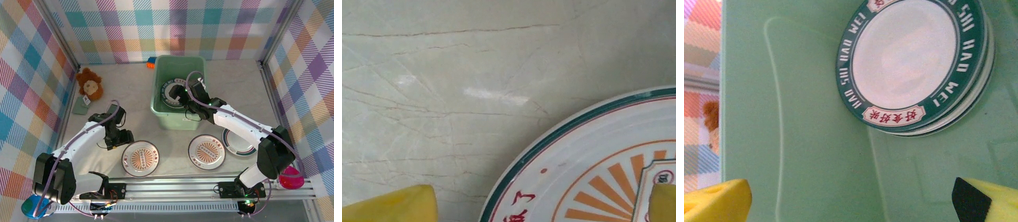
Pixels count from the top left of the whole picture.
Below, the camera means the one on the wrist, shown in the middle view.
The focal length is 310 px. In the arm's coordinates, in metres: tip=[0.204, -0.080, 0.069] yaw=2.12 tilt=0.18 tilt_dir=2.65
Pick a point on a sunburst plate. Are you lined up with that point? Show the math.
Sunburst plate: at (639, 209)
Going straight down, the gripper lands at: (524, 118)
Error right in the image ~ 0.062 m
Error up in the image ~ -0.060 m
Image right, in the arm's axes = (cos(yaw), sin(yaw)) = (cos(2.12), sin(2.12)) = (-0.522, 0.853)
Image up, in the arm's axes = (-sin(yaw), cos(yaw)) = (-0.853, -0.522)
Move = error right * image right + error up * image up = 0.062 * (-0.522, 0.853) + (-0.060) * (-0.853, -0.522) = (0.019, 0.084) m
New position = tip + move = (0.204, -0.080) + (0.019, 0.084) = (0.223, 0.004) m
Length of the move = sqrt(0.019**2 + 0.084**2) = 0.086 m
Lined up (within 0.02 m)? 0.086 >= 0.02, so no
